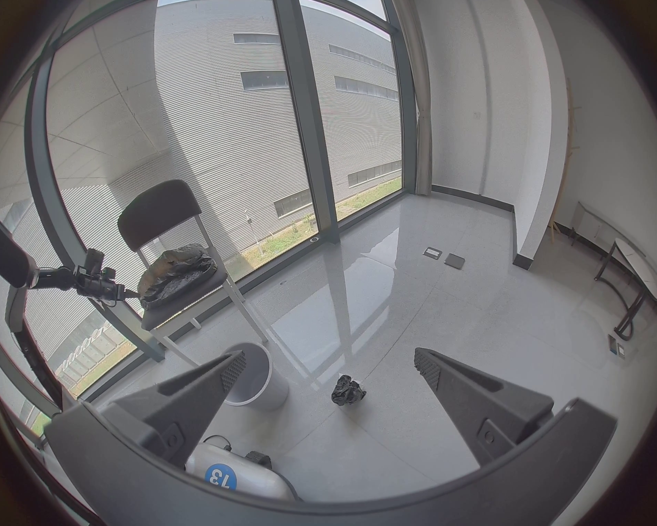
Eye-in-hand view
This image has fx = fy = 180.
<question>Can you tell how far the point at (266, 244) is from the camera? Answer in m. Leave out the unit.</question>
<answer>1.22</answer>
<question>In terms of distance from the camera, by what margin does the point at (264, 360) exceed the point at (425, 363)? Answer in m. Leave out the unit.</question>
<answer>0.54</answer>
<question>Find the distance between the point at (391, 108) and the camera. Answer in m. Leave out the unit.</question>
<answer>1.55</answer>
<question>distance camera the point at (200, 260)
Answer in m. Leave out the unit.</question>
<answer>0.60</answer>
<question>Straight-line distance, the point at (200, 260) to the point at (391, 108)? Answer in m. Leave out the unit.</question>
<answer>2.30</answer>
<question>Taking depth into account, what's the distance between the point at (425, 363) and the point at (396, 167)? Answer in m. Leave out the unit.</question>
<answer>2.40</answer>
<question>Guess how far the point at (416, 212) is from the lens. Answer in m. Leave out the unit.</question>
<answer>1.74</answer>
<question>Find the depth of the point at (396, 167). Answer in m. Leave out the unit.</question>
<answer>1.98</answer>
